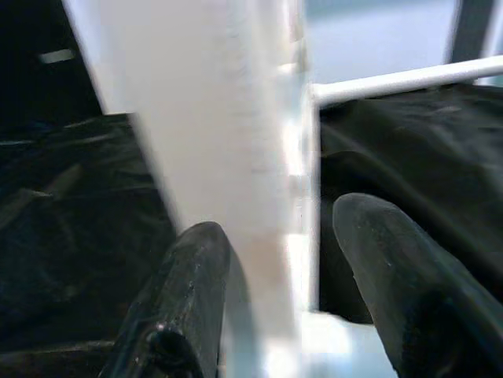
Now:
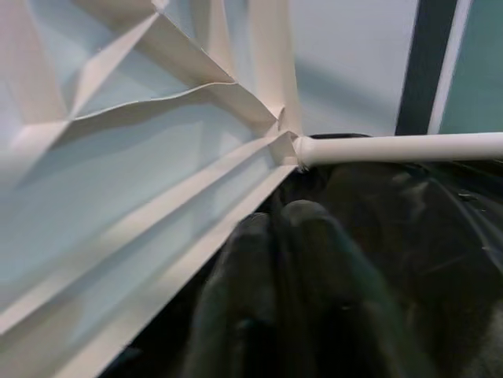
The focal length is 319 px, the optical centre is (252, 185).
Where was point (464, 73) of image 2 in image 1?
out of view
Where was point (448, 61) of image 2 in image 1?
out of view
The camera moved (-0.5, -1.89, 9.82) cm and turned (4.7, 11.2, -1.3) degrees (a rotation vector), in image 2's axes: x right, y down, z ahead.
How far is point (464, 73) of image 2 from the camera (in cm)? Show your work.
Match in image 1: out of view, so can't triangulate
Depth: about 57.7 cm
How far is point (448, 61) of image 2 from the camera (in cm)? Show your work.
Match in image 1: out of view, so can't triangulate
Depth: about 56.8 cm
